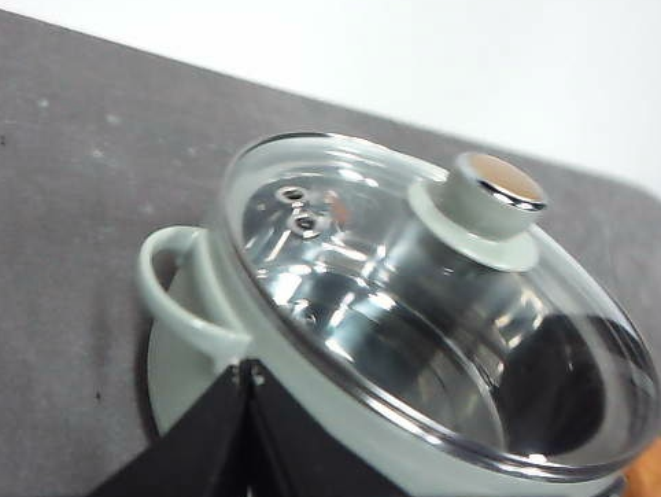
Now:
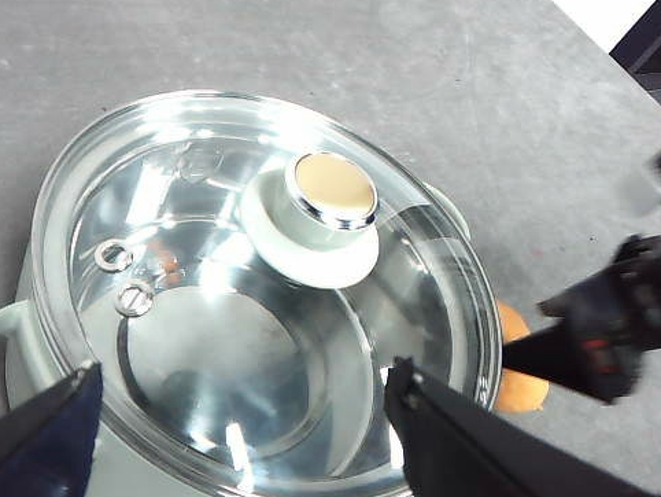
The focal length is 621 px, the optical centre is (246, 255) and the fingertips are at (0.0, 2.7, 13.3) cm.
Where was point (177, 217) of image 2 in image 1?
[327, 267]
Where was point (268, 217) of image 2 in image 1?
[437, 209]
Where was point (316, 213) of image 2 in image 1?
[489, 189]
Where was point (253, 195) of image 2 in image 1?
[422, 193]
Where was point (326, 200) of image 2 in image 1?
[498, 185]
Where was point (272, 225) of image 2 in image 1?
[441, 215]
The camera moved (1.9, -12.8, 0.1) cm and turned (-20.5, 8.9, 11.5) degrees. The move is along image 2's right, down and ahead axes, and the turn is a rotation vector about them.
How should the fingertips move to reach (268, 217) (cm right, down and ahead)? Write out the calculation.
In image 1: (437, 209)
Lens distortion: small
Without the rotation = (437, 209) rotated by (20.5, -8.9, -11.5) degrees = (312, -56)
Disparity in y = -56 - 217 = -273 px
Pixels from centre = -56 - 255 = -311 px
Depth = (focal length * move down - pixels from centre * move ahead) / disparity = (621 * (-12.8) - (-311) * 0.1) / (-273) = (-7948.8 - (-31.1)) / (-273) = -7917.7 / (-273) = 29.0 cm
Right of the camera = (x - centre x) * depth / focal length = (268 - 246) * 29.0 / 621 = 1.0 cm
Down from the camera = (y - centre y) * depth / focal length = (217 - 255) * 29.0 / 621 = -1.8 cm
From the fingertips = (right, down, depth) - fingertips = (1.0, -1.8, 29.0) - (0.0, 2.7, 13.3) = (1.0, -4.5, 15.7) cm
Between the fingers? no
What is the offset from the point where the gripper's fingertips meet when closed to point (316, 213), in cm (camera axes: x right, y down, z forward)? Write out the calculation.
In image 1: (489, 189)
Lens distortion: small
Without the rotation = (489, 189) rotated by (20.5, -8.9, -11.5) degrees = (363, -88)
Disparity in y = -88 - 213 = -301 px
Pixels from centre = -88 - 255 = -343 px
Depth = (focal length * move down - pixels from centre * move ahead) / disparity = (621 * (-12.8) - (-343) * 0.1) / (-301) = (-7948.8 - (-34.3)) / (-301) = -7914.5 / (-301) = 26.3 cm
Right of the camera = (x - centre x) * depth / focal length = (316 - 246) * 26.3 / 621 = 3.0 cm
Down from the camera = (y - centre y) * depth / focal length = (213 - 255) * 26.3 / 621 = -1.8 cm
From the fingertips = (right, down, depth) - fingertips = (3.0, -1.8, 26.3) - (0.0, 2.7, 13.3) = (3.0, -4.5, 13.0) cm
Between the fingers? no
